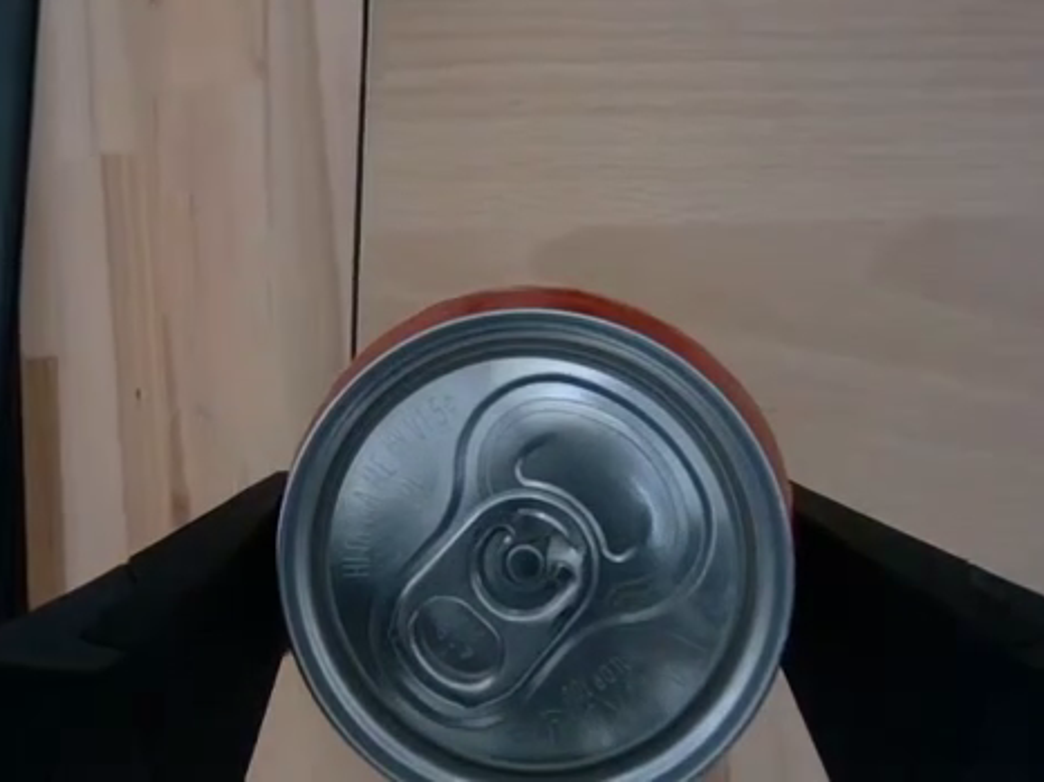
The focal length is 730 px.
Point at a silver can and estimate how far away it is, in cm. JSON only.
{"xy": [536, 538], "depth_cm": 8.0}
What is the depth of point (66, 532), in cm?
27.3
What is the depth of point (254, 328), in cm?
26.7
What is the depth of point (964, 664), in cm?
6.4
